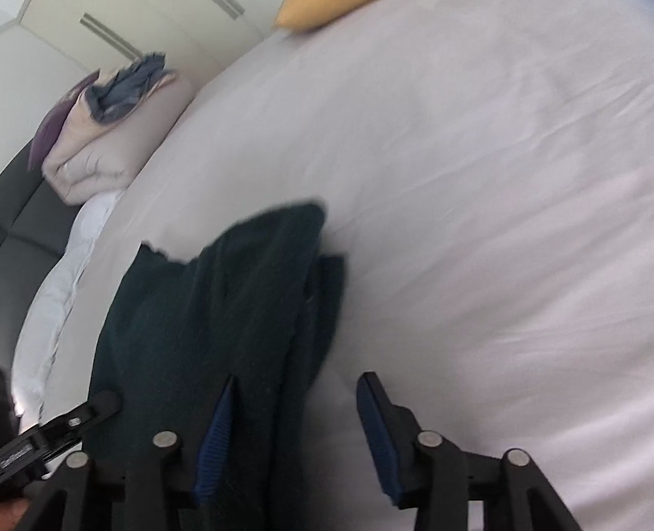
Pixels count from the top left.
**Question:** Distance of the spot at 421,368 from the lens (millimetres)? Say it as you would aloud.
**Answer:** one hundred twenty-one millimetres

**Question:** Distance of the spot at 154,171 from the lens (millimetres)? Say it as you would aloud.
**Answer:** seven hundred fifty-eight millimetres

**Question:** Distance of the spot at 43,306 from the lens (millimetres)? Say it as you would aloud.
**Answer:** seven hundred thirty-one millimetres

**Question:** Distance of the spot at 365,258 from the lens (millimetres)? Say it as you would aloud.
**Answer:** one hundred sixty-six millimetres

